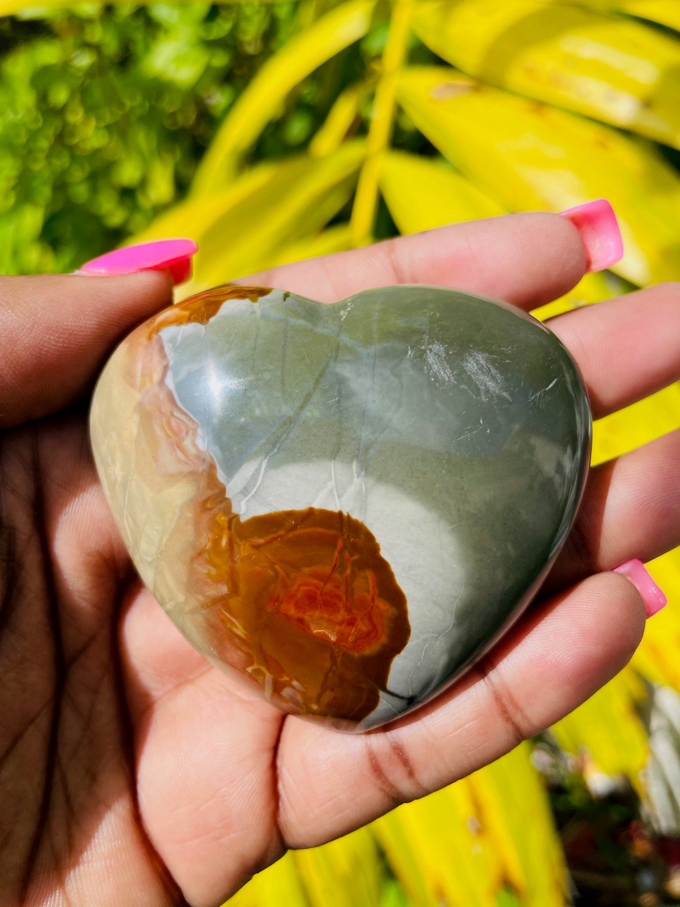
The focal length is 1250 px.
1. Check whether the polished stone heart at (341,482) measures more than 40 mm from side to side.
yes
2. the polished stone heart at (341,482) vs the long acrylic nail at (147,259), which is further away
the long acrylic nail
